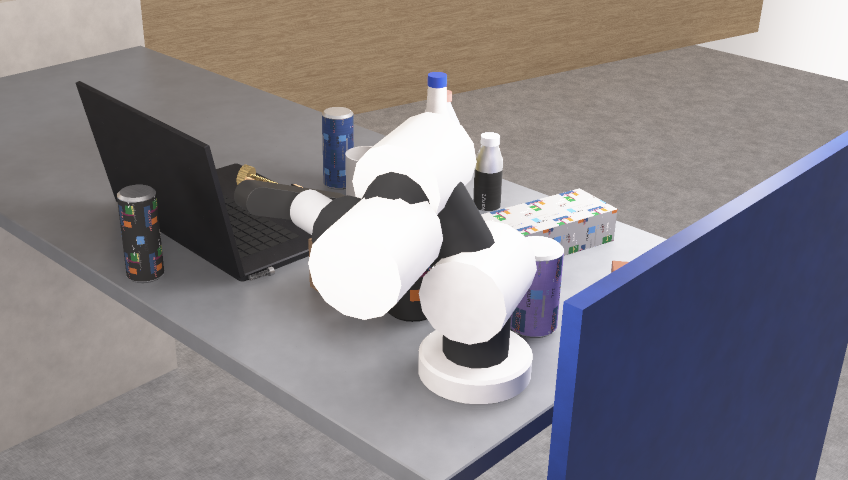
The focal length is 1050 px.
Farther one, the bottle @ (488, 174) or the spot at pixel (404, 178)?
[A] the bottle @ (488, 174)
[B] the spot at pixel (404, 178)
A
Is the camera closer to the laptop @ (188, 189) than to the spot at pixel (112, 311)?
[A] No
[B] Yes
B
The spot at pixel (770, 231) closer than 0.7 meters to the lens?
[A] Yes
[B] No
B
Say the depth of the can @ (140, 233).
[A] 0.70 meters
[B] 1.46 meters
B
